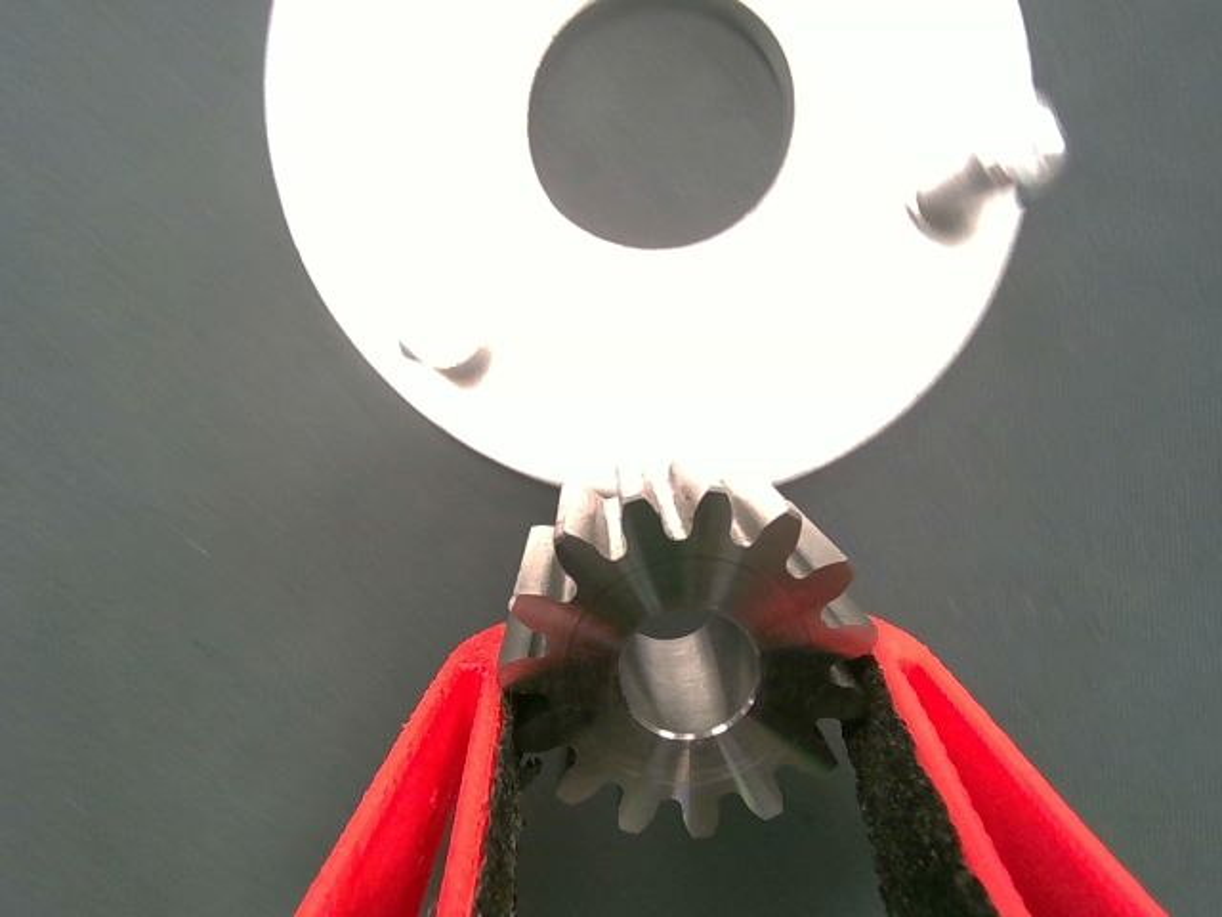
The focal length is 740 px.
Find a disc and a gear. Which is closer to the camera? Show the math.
Disc: pixel (457, 249), depth ≈ 13.4 cm
Gear: pixel (682, 660), depth ≈ 9.0 cm
Depths: 9.0 < 13.4
Closer to the camera: gear
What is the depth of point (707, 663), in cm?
8.9
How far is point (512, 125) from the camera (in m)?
0.133
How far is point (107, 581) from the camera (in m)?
0.138
